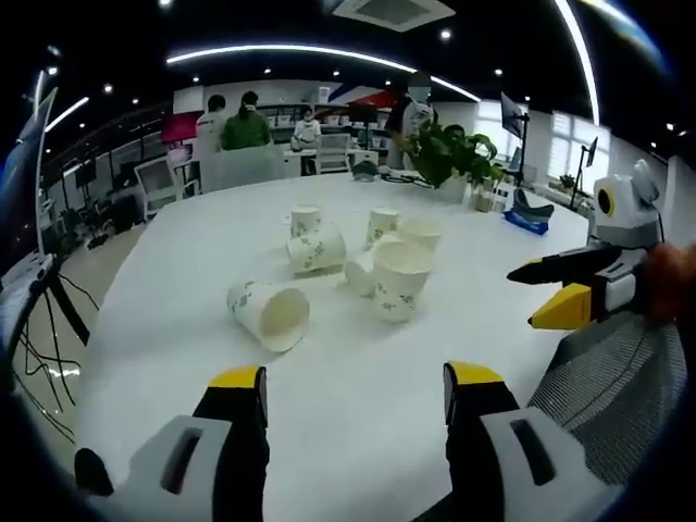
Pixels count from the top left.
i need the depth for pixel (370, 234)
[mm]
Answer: 421 millimetres
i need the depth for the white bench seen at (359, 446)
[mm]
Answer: 147 millimetres
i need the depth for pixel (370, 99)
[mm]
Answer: 4761 millimetres
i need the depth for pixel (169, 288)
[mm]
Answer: 307 millimetres
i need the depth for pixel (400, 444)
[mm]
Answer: 148 millimetres
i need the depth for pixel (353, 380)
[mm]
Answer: 209 millimetres
